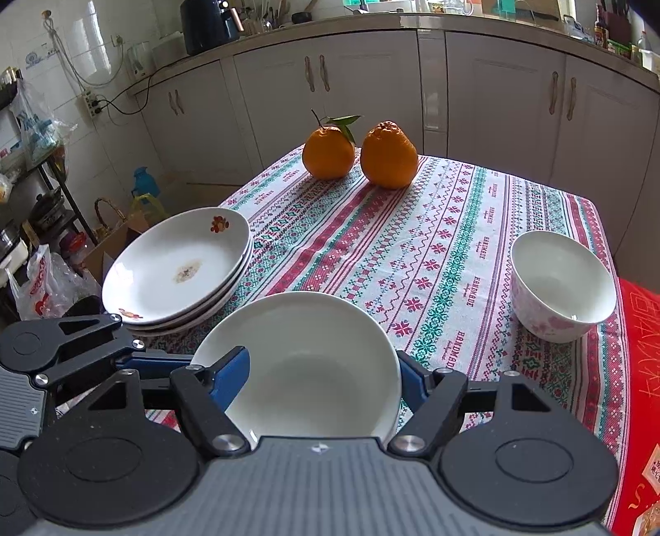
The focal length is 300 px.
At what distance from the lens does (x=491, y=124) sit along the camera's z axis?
2.537 ft

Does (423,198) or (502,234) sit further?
(423,198)

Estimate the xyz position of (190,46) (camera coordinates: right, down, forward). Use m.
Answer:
(-0.587, -1.080, 1.003)

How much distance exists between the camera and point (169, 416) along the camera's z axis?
0.720 ft

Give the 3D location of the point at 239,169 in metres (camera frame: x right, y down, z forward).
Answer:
(-0.400, -0.571, 1.442)

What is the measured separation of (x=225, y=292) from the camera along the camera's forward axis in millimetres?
265

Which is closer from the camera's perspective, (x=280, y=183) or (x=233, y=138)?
(x=280, y=183)

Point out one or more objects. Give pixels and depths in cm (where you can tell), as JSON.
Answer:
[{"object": "red bag", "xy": [639, 351]}, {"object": "worktop", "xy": [413, 248], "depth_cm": 32.1}]

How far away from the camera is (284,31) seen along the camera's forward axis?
81.6 centimetres

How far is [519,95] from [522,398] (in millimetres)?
999

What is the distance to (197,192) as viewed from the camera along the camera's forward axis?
1703 millimetres

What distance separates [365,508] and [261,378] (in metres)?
0.119

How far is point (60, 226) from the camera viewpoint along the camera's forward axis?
1.058 meters

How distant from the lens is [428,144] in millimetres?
942

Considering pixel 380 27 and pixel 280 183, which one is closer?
pixel 280 183

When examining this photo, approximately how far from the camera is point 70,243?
114.8 cm

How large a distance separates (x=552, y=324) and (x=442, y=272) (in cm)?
12.8

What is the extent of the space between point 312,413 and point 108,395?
0.333 feet
